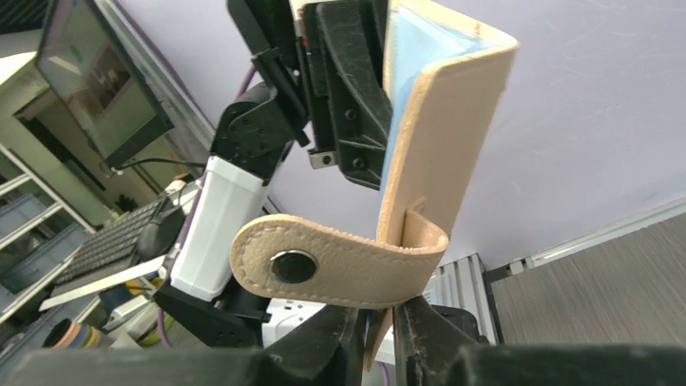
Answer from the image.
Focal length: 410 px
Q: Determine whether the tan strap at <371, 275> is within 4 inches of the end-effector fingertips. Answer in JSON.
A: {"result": true}
